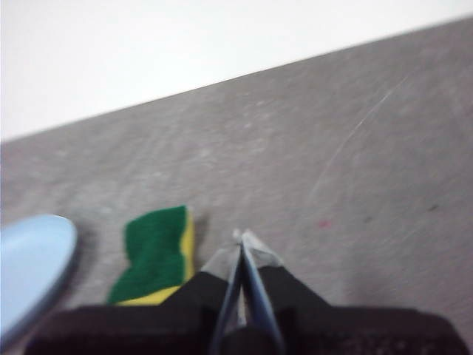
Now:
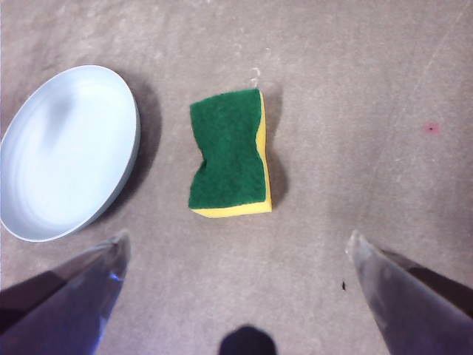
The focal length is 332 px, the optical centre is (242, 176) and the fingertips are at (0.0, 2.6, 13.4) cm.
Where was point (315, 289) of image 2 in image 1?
out of view
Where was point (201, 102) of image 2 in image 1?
[136, 220]
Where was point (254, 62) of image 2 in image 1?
[187, 203]
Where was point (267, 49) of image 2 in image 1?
[198, 195]
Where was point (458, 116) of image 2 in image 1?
[341, 214]
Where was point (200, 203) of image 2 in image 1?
[119, 295]
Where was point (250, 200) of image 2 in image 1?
[167, 283]
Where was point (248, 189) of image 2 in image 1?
[168, 274]
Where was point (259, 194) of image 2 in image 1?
[177, 276]
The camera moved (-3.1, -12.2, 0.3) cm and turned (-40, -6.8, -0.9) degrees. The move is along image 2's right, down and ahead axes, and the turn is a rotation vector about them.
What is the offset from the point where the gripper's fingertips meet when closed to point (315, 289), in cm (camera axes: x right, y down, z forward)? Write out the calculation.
Same point in image 1: out of view, so can't triangulate
Estimated depth ≈ 24.6 cm
Right of the camera = (x − centre x) × depth ÷ focal length = (315 − 242) × 24.6 ÷ 332 = 5.4 cm
Down from the camera = (y − centre y) × depth ÷ focal length = (289 − 176) × 24.6 ÷ 332 = 8.4 cm
From the fingertips = (right, down, depth) − fingertips = (5.4, 8.4, 24.6) − (0.0, 2.6, 13.4) = (5.4, 5.8, 11.2) cm
Between the fingers? no
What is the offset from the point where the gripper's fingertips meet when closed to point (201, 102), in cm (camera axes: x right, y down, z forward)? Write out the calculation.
Same point in image 1: (136, 220)
Lens distortion: small
Without the rotation = (136, 220) rotated by (40, 6.8, 0.9) degrees = (167, -34)
Disparity in y = -34 − 102 = -136 px
Pixels from centre = -34 − 176 = -210 px
Depth = (focal length × move down − pixels from centre × move ahead) ÷ disparity = (332 × (-12.2) − (-210) × 0.3) ÷ (-136) = (-4050.4 − (-63)) ÷ (-136) = -3987.4 ÷ (-136) = 29.3 cm
Right of the camera = (x − centre x) × depth ÷ focal length = (201 − 242) × 29.3 ÷ 332 = -3.6 cm
Down from the camera = (y − centre y) × depth ÷ focal length = (102 − 176) × 29.3 ÷ 332 = -6.5 cm
From the fingertips = (right, down, depth) − fingertips = (-3.6, -6.5, 29.3) − (0.0, 2.6, 13.4) = (-3.6, -9.1, 15.9) cm
Between the fingers? no
